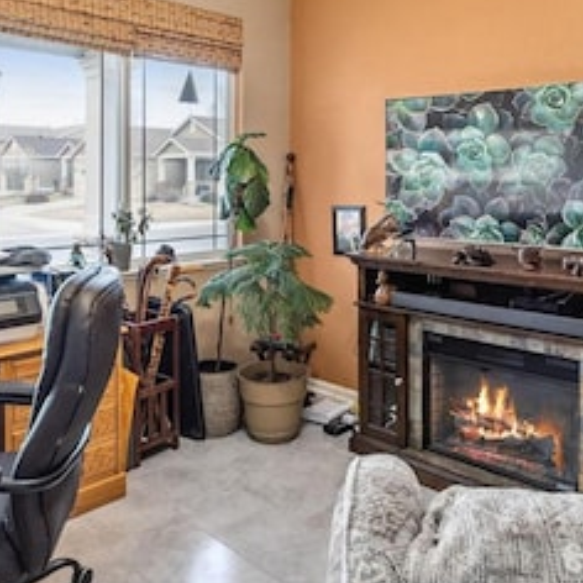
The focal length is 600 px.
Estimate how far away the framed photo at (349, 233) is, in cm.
365.8
